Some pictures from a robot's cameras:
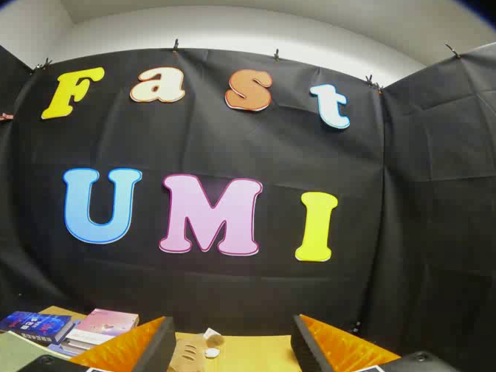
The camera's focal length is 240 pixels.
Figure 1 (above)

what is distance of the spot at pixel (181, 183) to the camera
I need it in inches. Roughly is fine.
32 inches
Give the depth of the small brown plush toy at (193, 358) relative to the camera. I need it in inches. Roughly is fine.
17 inches
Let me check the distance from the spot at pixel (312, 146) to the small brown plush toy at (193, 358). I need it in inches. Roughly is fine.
37 inches
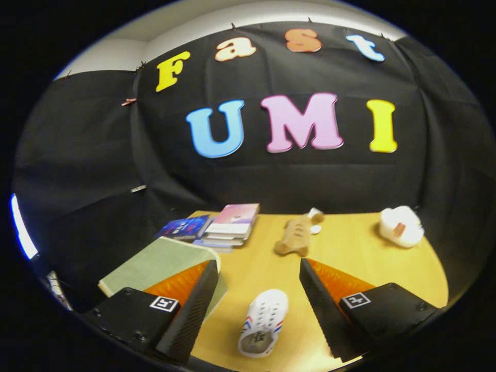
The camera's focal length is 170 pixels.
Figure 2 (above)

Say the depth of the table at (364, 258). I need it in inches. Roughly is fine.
15 inches
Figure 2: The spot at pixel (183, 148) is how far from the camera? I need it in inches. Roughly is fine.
35 inches
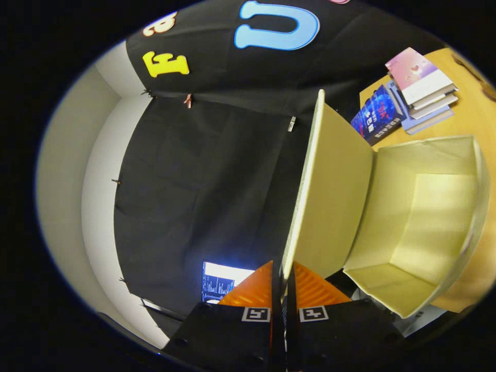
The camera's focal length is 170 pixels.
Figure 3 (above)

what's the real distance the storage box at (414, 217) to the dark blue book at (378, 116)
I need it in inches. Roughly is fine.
14 inches
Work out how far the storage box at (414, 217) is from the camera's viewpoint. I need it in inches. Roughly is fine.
9 inches
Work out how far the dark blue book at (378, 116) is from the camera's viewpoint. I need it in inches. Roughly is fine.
14 inches
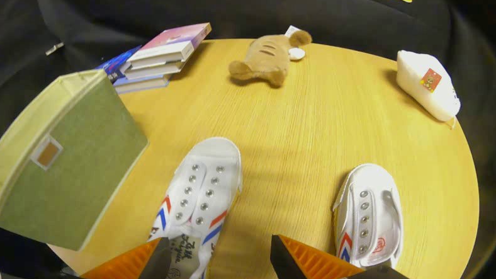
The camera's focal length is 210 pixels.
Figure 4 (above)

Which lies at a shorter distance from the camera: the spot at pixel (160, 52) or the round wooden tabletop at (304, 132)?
The round wooden tabletop at (304, 132)
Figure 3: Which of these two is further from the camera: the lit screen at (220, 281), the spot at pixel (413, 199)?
The lit screen at (220, 281)
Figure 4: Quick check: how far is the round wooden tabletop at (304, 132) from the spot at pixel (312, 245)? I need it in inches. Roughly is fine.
8 inches
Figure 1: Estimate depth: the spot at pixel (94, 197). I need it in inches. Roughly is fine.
30 inches
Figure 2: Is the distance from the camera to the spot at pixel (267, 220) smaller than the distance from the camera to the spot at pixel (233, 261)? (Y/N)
N
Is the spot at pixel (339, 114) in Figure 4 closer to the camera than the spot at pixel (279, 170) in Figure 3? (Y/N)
Y
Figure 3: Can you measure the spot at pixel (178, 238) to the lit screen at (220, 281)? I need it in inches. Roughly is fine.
15 inches
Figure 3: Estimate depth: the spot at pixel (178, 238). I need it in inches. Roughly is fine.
36 inches
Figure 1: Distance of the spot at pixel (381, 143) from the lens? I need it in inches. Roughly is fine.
41 inches
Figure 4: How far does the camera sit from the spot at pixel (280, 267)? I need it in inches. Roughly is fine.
4 inches
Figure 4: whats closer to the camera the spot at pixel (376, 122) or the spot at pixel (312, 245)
The spot at pixel (312, 245)
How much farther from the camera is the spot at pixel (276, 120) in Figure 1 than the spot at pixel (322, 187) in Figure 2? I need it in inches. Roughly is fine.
7 inches
